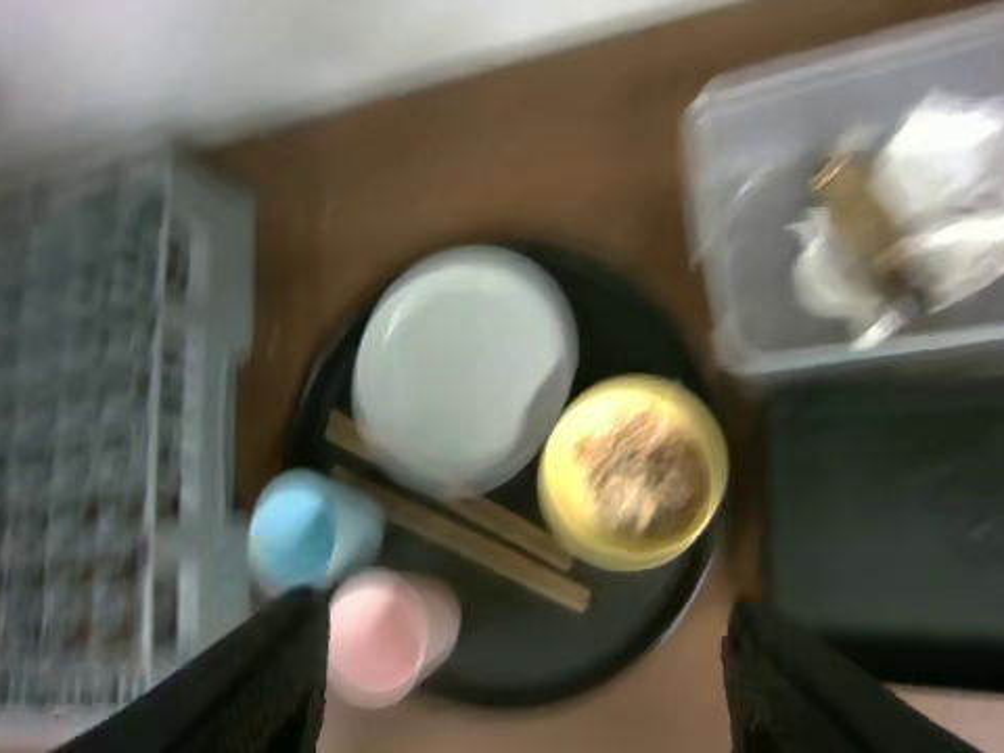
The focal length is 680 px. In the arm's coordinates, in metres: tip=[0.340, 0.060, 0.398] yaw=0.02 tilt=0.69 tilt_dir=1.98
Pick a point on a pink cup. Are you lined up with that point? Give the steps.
Pink cup: pixel (394, 609)
Going straight down, the gripper lands at: (695, 539)
Gap right in the image ≈ -0.199 m
Gap up in the image ≈ -0.049 m
Image right, in the arm's axes = (cos(yaw), sin(yaw)) = (cos(0.02), sin(0.02)) = (1.000, 0.020)
Image up, in the arm's axes = (-sin(yaw), cos(yaw)) = (-0.020, 1.000)
Move = gap right · image right + gap up · image up = -0.199 · (1.000, 0.020) + (-0.049) · (-0.020, 1.000) = (-0.198, -0.053) m
New position = tip + move = (0.340, 0.060) + (-0.198, -0.053) = (0.142, 0.007) m
Length of the move = √((-0.198)² + (-0.053)²) = 0.205 m
Lined up (within 0.02 m)? 0.205 ≥ 0.02, so no
